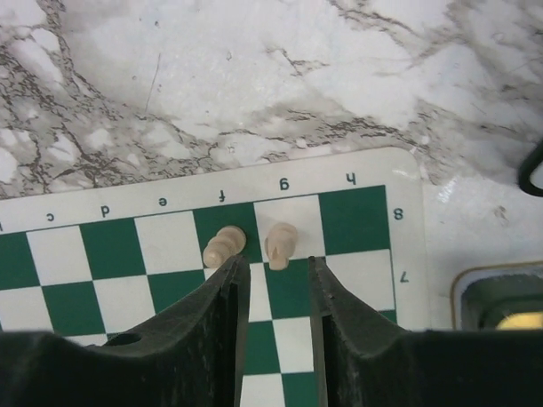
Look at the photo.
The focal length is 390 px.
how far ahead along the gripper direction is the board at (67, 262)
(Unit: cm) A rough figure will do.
5
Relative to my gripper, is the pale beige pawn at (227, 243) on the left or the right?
left
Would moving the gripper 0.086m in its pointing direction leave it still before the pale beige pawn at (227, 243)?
nope
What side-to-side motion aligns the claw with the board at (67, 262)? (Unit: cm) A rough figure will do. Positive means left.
14
